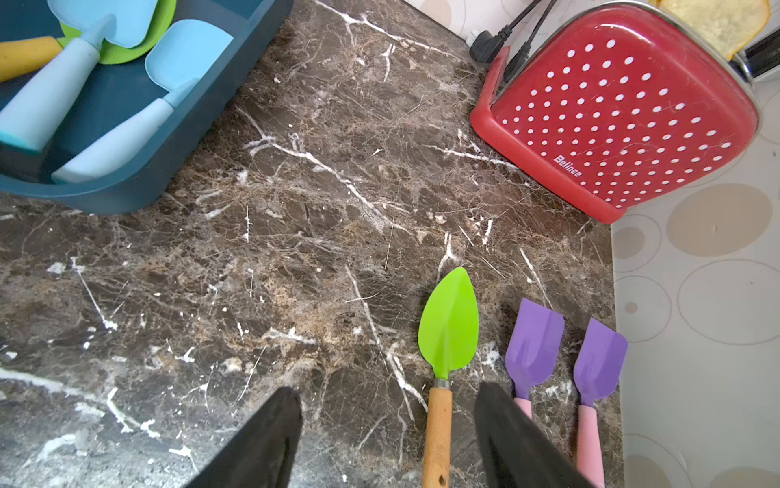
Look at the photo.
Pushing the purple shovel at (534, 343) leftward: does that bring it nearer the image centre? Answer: yes
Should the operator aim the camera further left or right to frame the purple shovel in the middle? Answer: right
